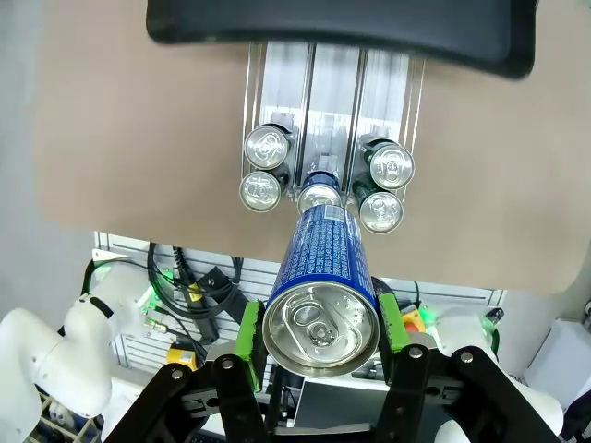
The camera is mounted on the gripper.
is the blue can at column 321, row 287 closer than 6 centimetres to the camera no
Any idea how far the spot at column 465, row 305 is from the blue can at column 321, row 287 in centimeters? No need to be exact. 72
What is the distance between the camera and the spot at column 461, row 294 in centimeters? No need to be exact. 73
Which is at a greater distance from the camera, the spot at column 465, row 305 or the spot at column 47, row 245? spot at column 47, row 245
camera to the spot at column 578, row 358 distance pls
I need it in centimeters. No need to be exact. 129
